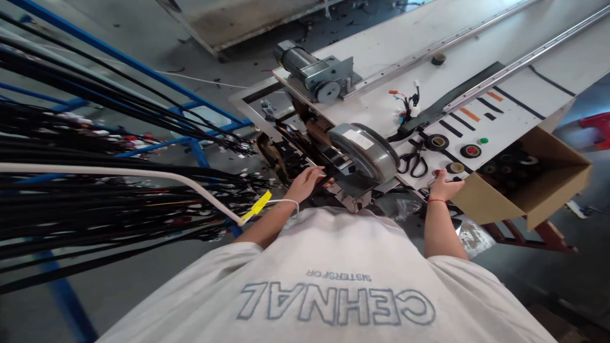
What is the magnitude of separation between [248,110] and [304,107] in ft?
0.78

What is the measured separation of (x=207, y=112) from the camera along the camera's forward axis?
1.64 m

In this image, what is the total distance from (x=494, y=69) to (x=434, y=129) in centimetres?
22.8

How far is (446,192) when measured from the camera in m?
0.39

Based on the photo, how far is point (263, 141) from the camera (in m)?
1.13

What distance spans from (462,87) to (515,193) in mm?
825

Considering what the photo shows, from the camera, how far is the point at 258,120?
64.6 centimetres

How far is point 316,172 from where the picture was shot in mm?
424

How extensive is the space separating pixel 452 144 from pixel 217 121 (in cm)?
177.9

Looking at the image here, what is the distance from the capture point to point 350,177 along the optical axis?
138.1 centimetres

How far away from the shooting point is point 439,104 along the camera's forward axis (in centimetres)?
34.9

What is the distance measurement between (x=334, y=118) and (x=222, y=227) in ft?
3.00

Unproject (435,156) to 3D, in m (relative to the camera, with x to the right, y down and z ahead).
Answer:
(0.414, -0.061, 0.444)

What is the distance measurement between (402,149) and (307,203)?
15.43 inches

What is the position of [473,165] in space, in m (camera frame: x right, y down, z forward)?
(0.547, -0.022, 0.417)

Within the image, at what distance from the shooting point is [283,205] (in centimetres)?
40.8

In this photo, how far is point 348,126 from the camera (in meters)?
0.35

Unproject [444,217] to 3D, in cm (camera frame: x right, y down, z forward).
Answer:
(33.0, 14.9, 33.0)
